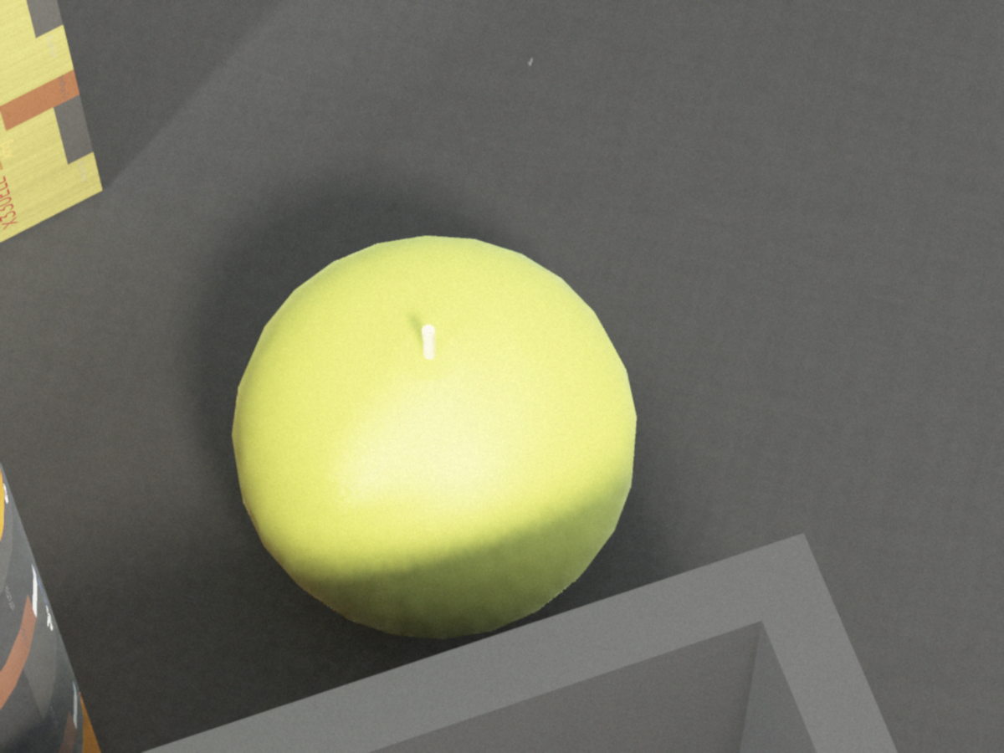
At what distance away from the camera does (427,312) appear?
0.660m

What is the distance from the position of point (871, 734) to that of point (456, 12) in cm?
26.5

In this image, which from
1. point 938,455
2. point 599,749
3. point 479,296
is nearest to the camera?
point 599,749

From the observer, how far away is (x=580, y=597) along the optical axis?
71.5cm

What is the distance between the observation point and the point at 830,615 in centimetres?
58.4

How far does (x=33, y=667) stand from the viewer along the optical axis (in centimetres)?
59.9

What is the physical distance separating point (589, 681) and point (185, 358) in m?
0.191

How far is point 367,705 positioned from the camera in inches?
22.72

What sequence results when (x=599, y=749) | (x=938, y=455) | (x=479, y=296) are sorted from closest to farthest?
(x=599, y=749), (x=479, y=296), (x=938, y=455)

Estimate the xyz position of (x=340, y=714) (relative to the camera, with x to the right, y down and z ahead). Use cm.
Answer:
(-2.8, 5.9, 57.6)

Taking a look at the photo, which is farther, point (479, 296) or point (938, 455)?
point (938, 455)

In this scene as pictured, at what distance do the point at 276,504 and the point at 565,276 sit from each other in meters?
0.114

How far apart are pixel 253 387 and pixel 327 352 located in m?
0.021

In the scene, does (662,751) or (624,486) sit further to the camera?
(624,486)

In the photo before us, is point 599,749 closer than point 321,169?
Yes

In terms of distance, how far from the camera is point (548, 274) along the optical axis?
68.2cm

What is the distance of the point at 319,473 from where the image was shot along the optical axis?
655mm

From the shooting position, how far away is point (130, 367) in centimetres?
74.0

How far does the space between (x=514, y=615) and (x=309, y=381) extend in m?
0.066

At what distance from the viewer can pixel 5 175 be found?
0.732 metres

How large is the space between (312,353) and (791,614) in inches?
4.99

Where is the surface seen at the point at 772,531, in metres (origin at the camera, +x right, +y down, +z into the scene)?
(0.059, 0.034, 0.721)

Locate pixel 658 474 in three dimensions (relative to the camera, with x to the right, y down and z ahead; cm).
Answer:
(3.5, 2.2, 72.8)
